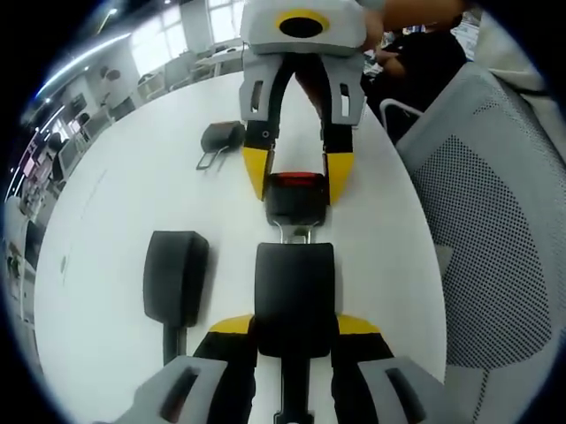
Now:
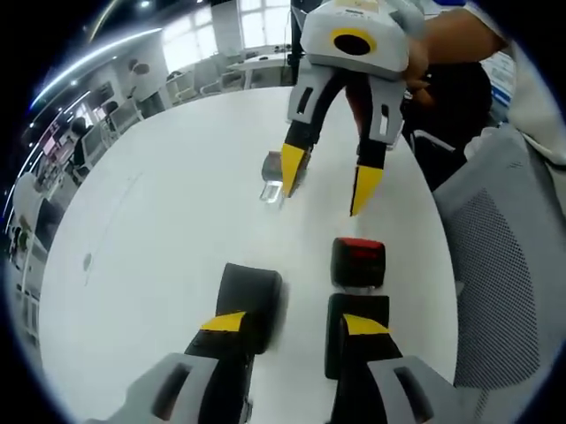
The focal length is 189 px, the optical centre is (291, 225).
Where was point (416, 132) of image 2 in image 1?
[384, 102]
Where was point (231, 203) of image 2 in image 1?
[175, 179]
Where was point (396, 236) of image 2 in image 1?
[348, 189]
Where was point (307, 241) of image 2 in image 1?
[243, 203]
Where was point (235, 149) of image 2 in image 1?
[186, 131]
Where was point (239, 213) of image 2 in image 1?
[181, 186]
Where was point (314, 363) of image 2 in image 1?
hidden
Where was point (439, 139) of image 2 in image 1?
[411, 107]
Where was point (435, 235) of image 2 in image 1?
[400, 187]
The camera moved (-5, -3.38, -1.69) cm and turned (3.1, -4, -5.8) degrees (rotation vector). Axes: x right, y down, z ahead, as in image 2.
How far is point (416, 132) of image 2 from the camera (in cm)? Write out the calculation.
Same point in image 1: (384, 102)
Lens distortion: too large to triangulate
Depth ≈ 57.5 cm
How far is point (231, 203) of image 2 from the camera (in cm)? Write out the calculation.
Same point in image 1: (175, 179)
Lens distortion: too large to triangulate
Depth ≈ 23.5 cm
